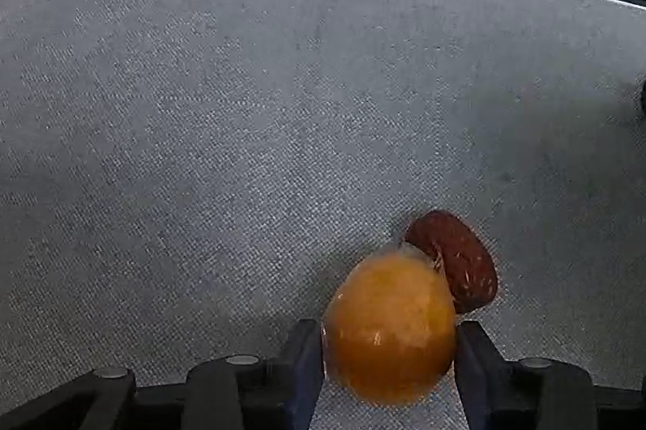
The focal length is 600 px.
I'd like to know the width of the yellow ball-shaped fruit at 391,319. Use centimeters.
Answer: 3.3 cm
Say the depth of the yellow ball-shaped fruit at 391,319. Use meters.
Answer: 0.139 m
